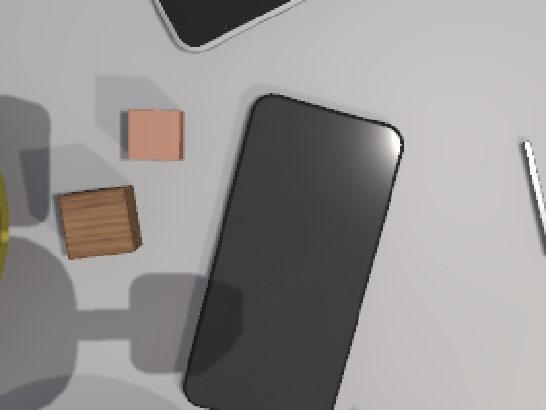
* **depth of the phone located at (292, 263):** 36.1 centimetres
* **the surface at (170, 352) distance from viewpoint:** 37.2 centimetres
* **camera-to-block located at (100, 222) distance:** 33.9 centimetres
* **depth reading for the surface at (230, 216):** 35.9 centimetres
* **the surface at (191, 274) z distance from camera:** 36.9 centimetres
